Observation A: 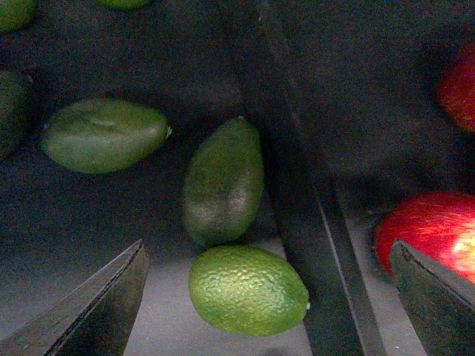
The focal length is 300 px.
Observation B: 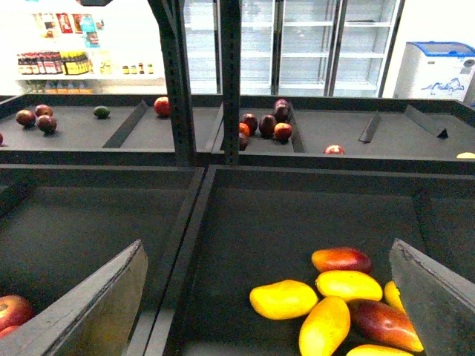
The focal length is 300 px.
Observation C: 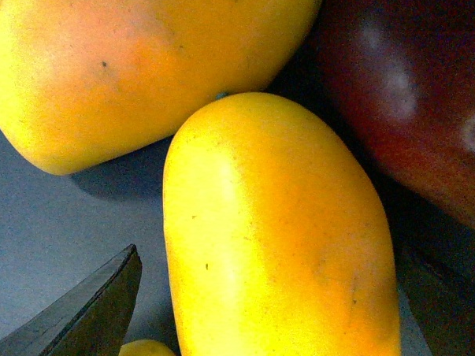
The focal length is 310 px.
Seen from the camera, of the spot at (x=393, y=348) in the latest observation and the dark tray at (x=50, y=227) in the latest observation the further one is the dark tray at (x=50, y=227) in the latest observation.
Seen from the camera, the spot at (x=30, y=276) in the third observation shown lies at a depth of 12.4 centimeters.
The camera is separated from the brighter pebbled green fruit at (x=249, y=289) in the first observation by 17.7 centimeters.
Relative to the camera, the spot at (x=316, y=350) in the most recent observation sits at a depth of 6.8 centimeters.
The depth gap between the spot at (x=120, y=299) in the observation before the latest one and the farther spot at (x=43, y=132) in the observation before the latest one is 128.2 centimeters.
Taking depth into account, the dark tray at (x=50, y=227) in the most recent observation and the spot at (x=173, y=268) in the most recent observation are 7.2 centimeters apart.
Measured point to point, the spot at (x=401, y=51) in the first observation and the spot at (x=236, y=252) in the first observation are 23.3 centimeters apart.
